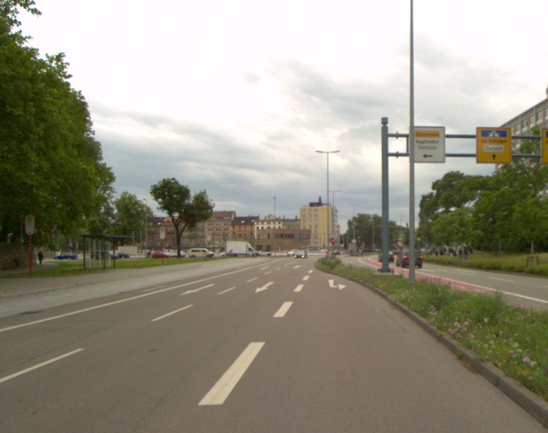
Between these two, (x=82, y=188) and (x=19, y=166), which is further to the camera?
(x=82, y=188)

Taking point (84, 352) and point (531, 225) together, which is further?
point (531, 225)

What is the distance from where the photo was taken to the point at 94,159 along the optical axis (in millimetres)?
34072

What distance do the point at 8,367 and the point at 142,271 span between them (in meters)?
24.9

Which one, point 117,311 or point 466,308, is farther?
point 117,311

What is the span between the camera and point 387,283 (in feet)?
50.5

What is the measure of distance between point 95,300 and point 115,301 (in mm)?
934

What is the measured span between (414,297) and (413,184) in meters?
4.86

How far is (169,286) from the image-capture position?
22.3 m

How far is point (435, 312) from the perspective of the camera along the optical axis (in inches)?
325

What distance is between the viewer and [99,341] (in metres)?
8.80

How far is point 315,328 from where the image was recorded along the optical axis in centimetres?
879

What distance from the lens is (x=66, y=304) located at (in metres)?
15.9

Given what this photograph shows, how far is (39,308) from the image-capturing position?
15.0 metres

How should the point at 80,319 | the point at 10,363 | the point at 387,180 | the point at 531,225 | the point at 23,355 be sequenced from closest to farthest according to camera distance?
the point at 10,363, the point at 23,355, the point at 80,319, the point at 387,180, the point at 531,225

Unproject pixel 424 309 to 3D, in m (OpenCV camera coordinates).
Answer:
(3.42, 2.08, 8.82)

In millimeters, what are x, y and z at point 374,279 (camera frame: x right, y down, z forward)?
(4737, 2903, 18488)

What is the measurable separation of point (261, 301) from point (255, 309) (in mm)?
1831

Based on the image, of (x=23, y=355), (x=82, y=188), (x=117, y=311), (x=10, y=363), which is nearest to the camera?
(x=10, y=363)

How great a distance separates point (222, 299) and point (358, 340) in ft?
27.9

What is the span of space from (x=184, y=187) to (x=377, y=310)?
47.9 metres

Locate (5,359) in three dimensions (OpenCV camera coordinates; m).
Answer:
(-4.60, 2.52, 7.70)

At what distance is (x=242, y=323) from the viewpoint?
10031 mm
